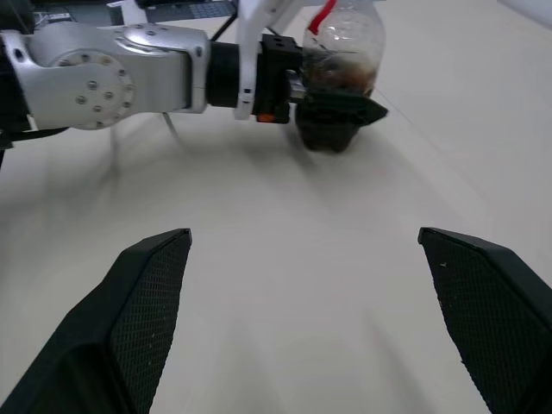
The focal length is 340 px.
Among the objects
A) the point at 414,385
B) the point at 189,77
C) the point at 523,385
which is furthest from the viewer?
the point at 189,77

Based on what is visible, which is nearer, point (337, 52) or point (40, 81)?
point (40, 81)

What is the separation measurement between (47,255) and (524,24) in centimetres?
77.6

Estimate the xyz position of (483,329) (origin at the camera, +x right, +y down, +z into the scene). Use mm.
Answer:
(46, 27, 73)

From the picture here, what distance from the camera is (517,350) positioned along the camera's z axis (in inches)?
2.50

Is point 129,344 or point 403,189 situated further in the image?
point 403,189

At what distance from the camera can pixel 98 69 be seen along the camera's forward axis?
0.216m

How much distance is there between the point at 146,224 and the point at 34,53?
13.4cm

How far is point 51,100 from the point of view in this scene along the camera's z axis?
21.4 centimetres

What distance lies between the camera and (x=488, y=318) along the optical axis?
72mm

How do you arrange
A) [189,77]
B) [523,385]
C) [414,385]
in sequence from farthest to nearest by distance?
[189,77], [414,385], [523,385]

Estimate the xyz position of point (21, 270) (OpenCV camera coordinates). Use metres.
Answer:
(-0.179, 0.045, 0.237)

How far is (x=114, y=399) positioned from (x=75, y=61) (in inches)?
8.48

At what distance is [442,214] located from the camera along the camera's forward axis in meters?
0.287

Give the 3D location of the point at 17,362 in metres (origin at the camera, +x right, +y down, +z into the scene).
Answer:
(-0.152, 0.093, 0.199)

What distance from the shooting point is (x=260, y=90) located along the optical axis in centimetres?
26.1

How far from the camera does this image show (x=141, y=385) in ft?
0.217

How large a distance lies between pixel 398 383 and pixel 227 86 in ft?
0.758

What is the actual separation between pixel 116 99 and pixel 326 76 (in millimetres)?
160

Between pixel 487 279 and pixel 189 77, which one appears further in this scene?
pixel 189 77

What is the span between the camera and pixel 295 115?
1.011 feet

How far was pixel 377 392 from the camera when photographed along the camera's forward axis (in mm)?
192

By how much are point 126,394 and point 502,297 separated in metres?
0.075
